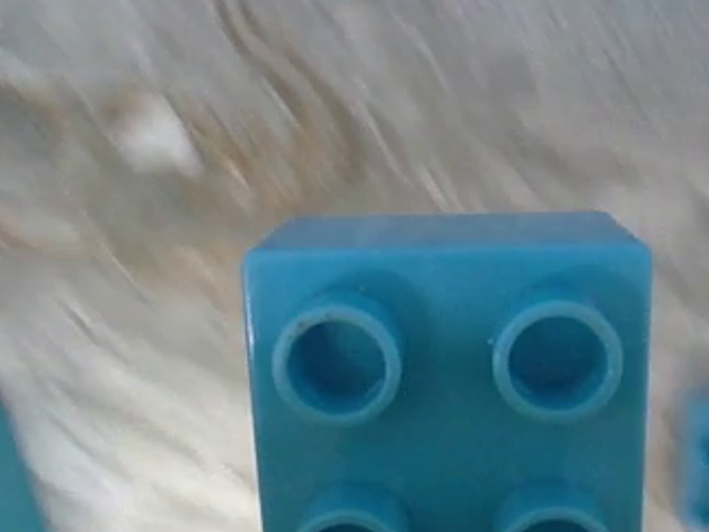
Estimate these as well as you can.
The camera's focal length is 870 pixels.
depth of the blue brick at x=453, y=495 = 0.066 m
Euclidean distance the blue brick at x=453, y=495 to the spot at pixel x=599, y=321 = 0.018 m
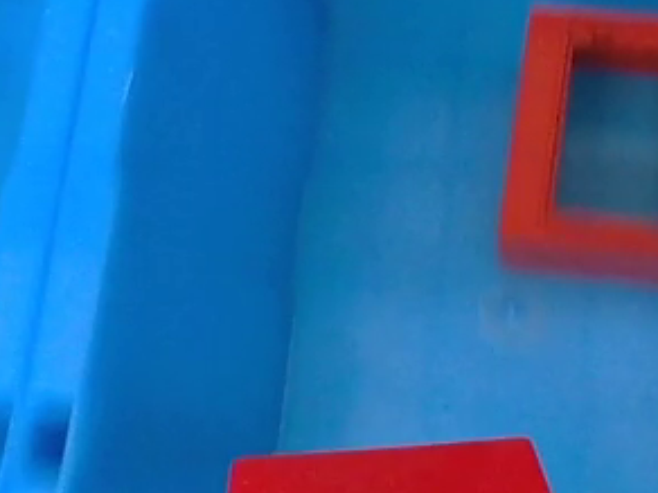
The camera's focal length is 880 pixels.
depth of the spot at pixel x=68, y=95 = 0.162 m
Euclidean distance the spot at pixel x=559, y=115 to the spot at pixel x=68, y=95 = 0.123 m
